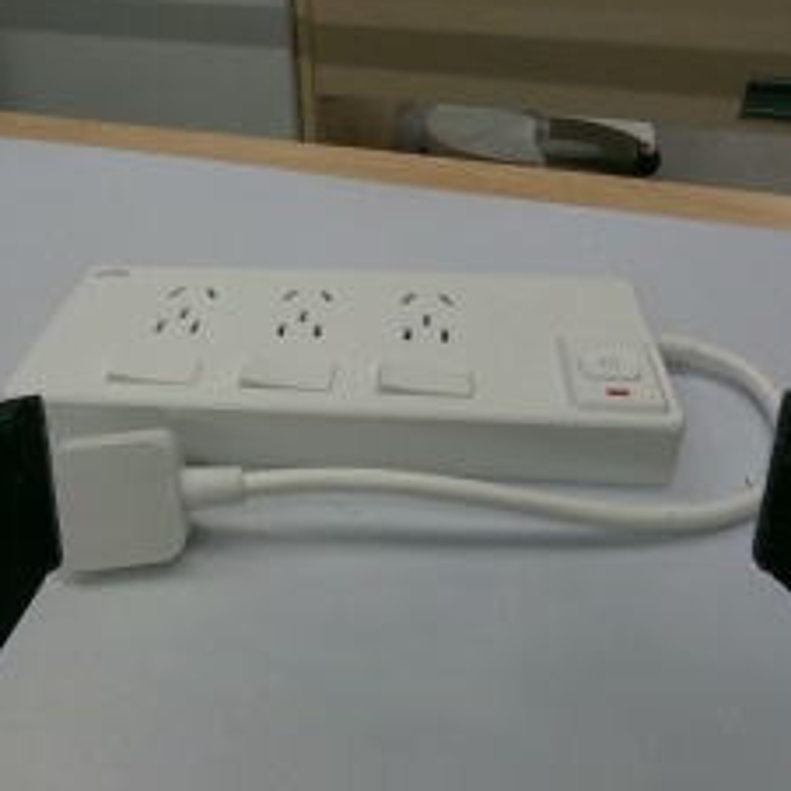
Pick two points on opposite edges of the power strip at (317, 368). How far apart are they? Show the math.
Real span: about 20.8 cm
Opposite edges: (30, 356), (667, 384)
Apparent span = sqrt((667 - 30)^2 + (384 - 356)^2) = 638 px
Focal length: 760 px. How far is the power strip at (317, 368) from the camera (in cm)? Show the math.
Distance from the camera = focal length * real span / apparent span = 760 * 20.8 / 638 = 24.8 cm
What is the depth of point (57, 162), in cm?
46.8
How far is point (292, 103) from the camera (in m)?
1.500
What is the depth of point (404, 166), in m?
0.498
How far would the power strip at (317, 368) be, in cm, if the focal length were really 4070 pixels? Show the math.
Distance from the camera = focal length * real span / apparent span = 4070 * 20.8 / 638 = 132.7 cm
